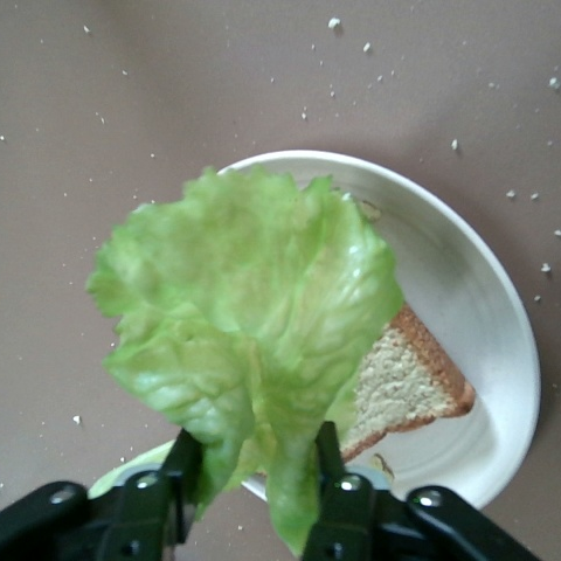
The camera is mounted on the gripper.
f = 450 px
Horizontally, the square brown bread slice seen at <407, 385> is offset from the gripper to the right.
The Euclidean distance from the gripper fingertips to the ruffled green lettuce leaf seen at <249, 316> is 6 cm.
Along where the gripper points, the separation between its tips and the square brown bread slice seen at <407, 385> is 4 cm.
